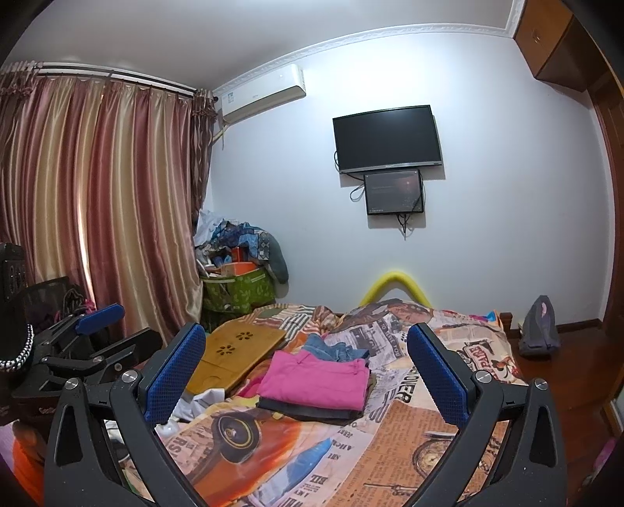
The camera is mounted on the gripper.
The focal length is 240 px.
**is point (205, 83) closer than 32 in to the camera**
Nope

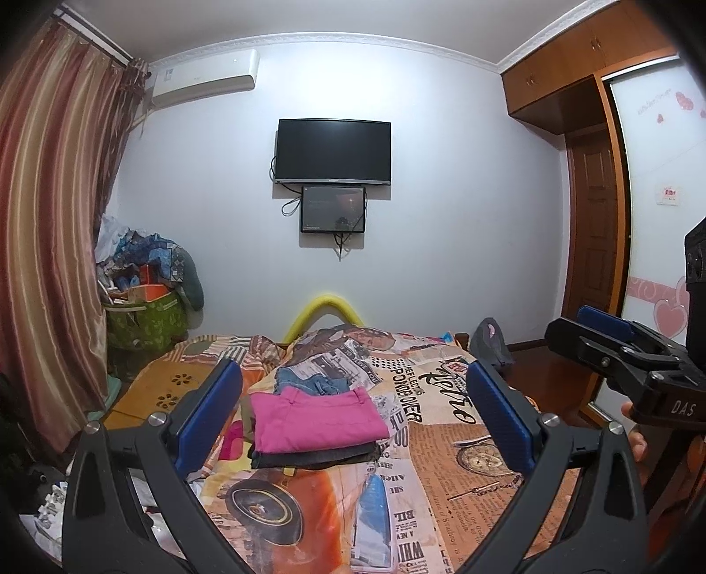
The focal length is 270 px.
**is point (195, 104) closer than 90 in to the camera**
Yep

